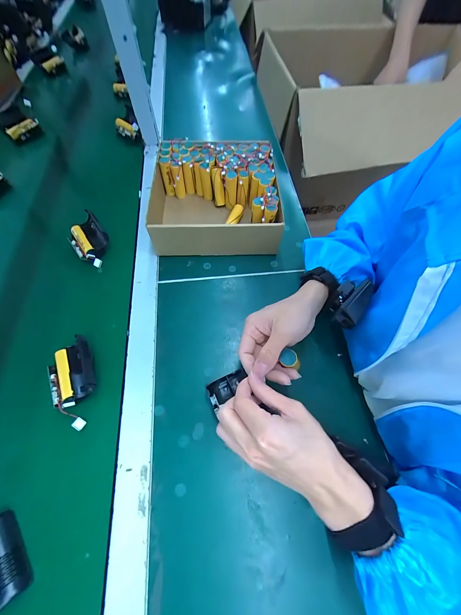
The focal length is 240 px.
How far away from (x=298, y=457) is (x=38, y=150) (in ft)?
3.086

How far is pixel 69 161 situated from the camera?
0.952 meters

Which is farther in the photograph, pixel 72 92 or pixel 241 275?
pixel 72 92

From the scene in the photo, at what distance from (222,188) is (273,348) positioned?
1.211ft

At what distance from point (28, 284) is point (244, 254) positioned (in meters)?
0.811

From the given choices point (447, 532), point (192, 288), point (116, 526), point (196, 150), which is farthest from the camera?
point (196, 150)

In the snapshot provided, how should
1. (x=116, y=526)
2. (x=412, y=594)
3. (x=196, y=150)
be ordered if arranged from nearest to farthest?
(x=412, y=594) → (x=116, y=526) → (x=196, y=150)

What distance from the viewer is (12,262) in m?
0.790

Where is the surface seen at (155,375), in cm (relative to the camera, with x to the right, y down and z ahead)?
(-10.9, 9.8, 35.0)

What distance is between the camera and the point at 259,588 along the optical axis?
0.252 meters

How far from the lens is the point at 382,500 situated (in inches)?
8.00

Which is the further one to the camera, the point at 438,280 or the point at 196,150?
the point at 196,150

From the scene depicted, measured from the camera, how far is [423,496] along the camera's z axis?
21.5 cm

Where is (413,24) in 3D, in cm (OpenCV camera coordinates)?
(54.3, -84.0, 71.7)

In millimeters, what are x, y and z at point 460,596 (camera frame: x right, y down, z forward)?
(161, 202, 169)

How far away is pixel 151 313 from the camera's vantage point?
39.4cm

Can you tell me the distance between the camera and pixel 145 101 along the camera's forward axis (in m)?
0.544

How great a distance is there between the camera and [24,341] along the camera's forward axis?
829mm

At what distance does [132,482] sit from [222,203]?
511 mm

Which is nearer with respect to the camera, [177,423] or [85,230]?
[177,423]

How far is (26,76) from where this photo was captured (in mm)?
880

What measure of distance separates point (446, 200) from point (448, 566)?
0.970ft

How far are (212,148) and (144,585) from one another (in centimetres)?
64.7
